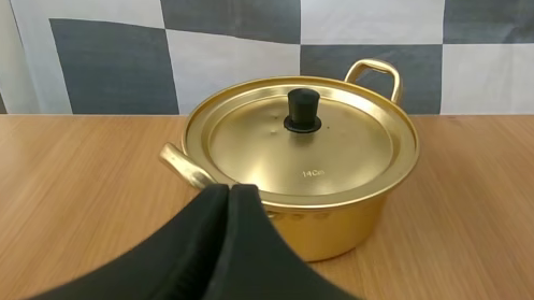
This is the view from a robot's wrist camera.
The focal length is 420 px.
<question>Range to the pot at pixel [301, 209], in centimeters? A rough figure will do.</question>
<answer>Close to 24 cm.</answer>
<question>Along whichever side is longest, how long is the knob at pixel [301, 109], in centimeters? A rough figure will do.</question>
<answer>About 3 cm, I think.</answer>
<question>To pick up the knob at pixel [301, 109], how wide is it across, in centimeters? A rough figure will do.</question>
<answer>Just about 2 cm.</answer>
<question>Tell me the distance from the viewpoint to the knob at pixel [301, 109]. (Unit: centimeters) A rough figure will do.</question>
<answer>It's 29 cm away.</answer>
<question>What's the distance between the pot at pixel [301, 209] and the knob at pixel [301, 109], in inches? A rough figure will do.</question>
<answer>About 3 in, straight-line.</answer>
